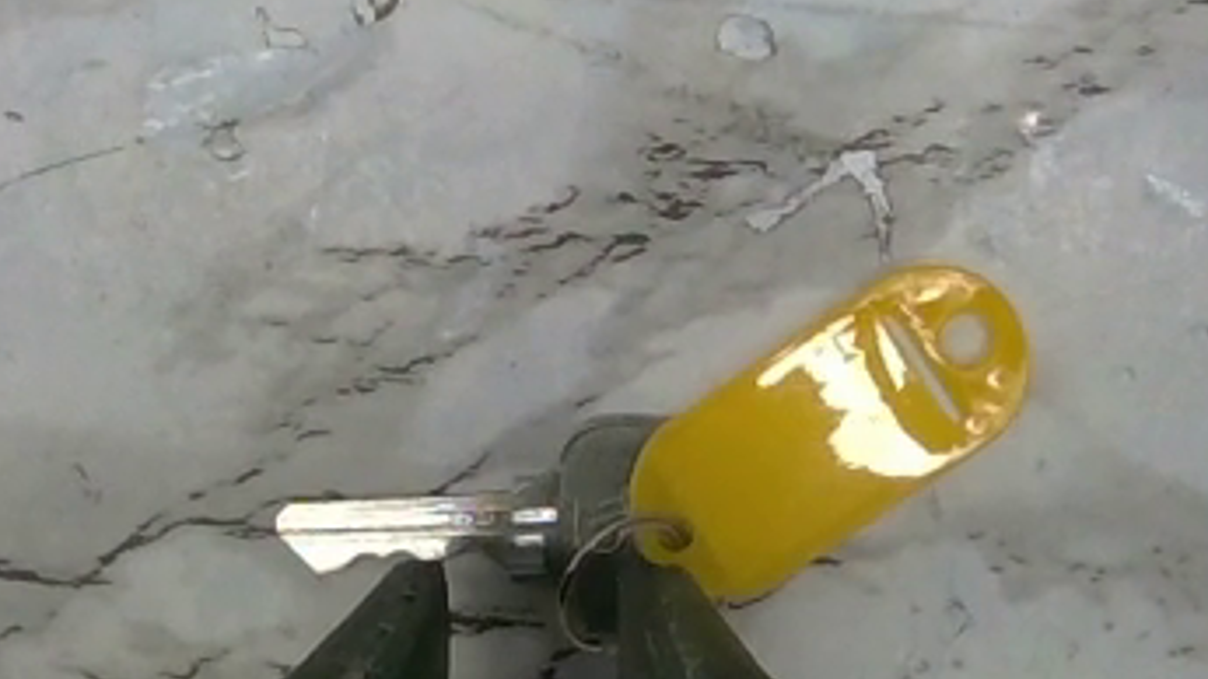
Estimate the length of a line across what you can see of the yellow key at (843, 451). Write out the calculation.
True size ≈ 2.2 cm
Edge pixels: (776, 351), (884, 511)
Size in the image = √((884 - 776)² + (511 - 351)²) = 193 px
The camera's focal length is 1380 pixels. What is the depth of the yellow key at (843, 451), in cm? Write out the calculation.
Depth = focal length × true size / size in the image = 1380 × 2.2 / 193 = 15.7 cm
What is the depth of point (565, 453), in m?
0.16
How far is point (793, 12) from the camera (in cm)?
15.2
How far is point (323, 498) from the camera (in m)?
0.16
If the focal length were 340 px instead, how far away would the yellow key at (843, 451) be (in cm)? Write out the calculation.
Depth = focal length × true size / size in the image = 340 × 2.2 / 193 = 3.9 cm
